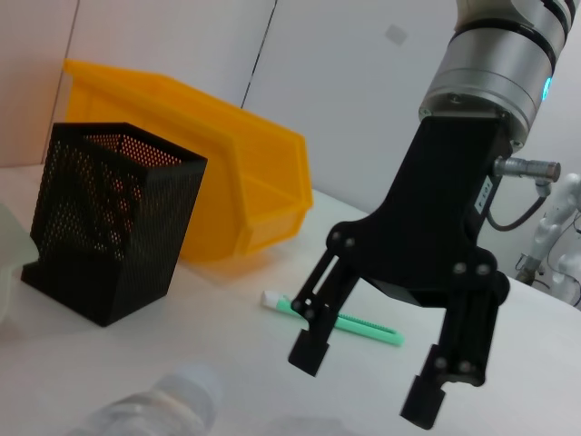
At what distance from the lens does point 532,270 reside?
222.7 centimetres

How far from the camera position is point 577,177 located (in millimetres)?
2078

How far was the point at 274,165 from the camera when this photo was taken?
547mm

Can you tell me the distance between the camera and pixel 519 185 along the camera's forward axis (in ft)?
7.685

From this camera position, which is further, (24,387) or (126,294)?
(126,294)

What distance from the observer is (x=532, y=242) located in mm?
2224

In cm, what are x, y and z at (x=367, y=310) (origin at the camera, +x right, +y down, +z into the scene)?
(7.6, 8.2, 50.9)

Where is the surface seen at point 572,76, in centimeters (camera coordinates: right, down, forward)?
(113.9, -57.0, 221.0)

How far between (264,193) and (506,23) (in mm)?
316

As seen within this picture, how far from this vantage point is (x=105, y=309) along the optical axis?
34.1 centimetres

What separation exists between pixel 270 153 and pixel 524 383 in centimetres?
30.9

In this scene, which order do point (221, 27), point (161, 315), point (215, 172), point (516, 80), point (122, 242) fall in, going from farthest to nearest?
point (221, 27) > point (215, 172) > point (161, 315) > point (122, 242) > point (516, 80)

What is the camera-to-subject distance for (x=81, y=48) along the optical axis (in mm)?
551

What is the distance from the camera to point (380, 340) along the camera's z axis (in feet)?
1.504

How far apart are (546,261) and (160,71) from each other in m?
1.884

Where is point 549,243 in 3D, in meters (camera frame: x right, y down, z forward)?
(1.008, 0.089, 2.123)

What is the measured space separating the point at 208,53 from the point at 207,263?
38.1cm

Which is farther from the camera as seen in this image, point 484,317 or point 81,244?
point 81,244

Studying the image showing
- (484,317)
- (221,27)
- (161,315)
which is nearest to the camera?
(484,317)

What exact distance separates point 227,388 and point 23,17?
0.365m

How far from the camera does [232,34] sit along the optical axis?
0.792 metres

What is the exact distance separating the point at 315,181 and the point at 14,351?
629 millimetres

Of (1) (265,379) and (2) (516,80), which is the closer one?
(2) (516,80)
